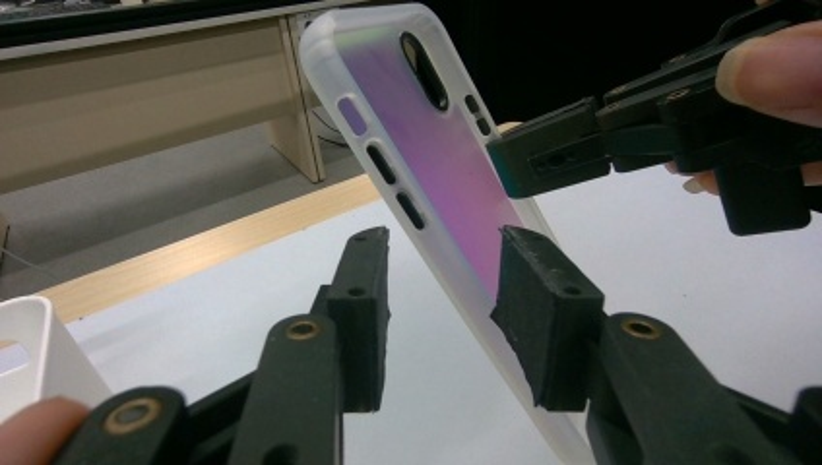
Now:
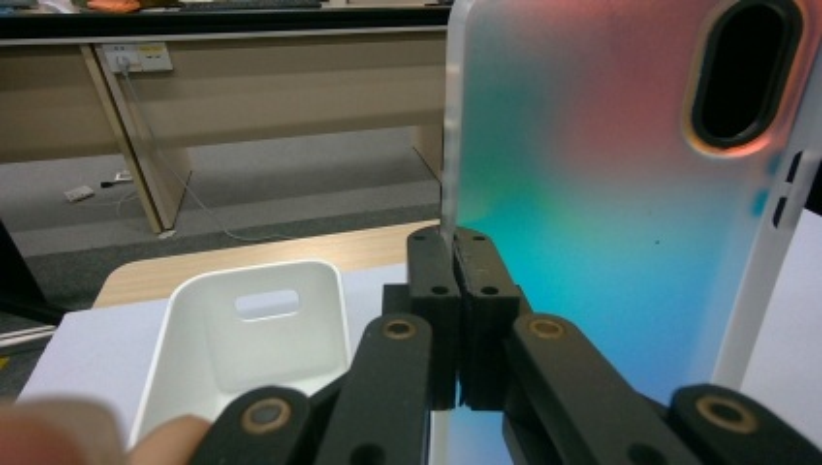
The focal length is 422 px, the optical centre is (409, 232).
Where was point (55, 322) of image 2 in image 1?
out of view
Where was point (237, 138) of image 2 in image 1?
[50, 176]
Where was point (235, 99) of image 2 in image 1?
[32, 132]
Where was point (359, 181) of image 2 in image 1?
[219, 192]
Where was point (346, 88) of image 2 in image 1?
[170, 96]
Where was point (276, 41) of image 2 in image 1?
[64, 56]
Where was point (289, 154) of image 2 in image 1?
[133, 180]
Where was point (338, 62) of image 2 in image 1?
[152, 70]
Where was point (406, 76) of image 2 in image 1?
[235, 72]
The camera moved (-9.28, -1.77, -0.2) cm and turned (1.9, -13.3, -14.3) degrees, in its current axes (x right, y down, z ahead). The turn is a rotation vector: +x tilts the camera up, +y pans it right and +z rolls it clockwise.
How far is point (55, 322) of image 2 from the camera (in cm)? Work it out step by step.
Match in image 1: out of view, so can't triangulate
Estimated depth: about 111.3 cm
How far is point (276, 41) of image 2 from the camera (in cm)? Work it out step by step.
Match in image 1: (64, 56)
Lens distortion: small
Corrected for the turn = (64, 56) rotated by (-1.9, 13.3, 14.3) degrees = (248, 36)
Parallax in x = 248 - 276 = -28 px
Pixels from centre = 248 - 409 = -161 px
Depth = (focal length * move right - pixels from centre * move ahead) / parallax = (422 * (-9.28) - (-161) * (-0.2)) / (-28) = (-3916.16 - 32.2) / (-28) = -3948.36 / (-28) = 141.0 cm
